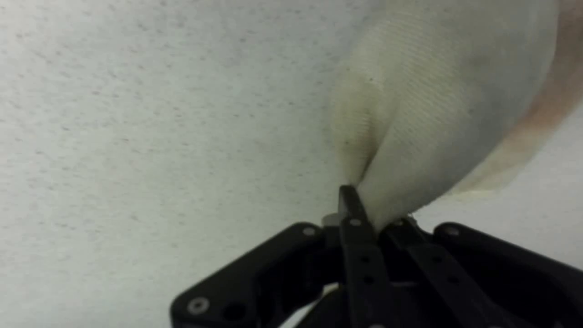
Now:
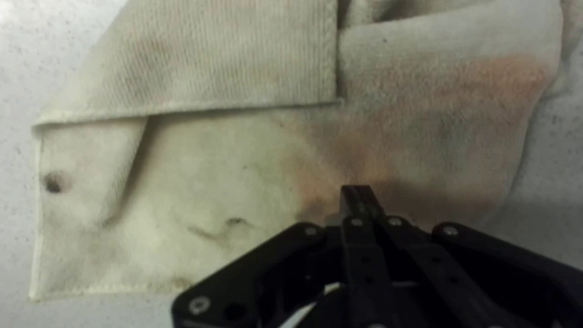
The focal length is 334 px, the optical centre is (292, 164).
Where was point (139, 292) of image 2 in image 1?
hidden
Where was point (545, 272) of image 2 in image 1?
on the gripper
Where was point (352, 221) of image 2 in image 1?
on the gripper
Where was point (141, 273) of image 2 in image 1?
hidden
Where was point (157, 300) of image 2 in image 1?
hidden
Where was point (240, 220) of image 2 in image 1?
hidden
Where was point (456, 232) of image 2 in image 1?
on the gripper
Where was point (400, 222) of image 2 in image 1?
on the gripper
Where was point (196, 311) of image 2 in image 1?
on the gripper
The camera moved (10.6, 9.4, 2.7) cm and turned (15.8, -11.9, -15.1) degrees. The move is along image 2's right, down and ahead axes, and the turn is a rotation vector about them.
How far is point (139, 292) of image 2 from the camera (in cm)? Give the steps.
In image 1: hidden, so can't triangulate
Depth by eye ≈ 24.7 cm
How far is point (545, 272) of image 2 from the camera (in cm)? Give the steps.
In image 1: it moves with the camera, so can't triangulate
Depth by eye ≈ 9.8 cm
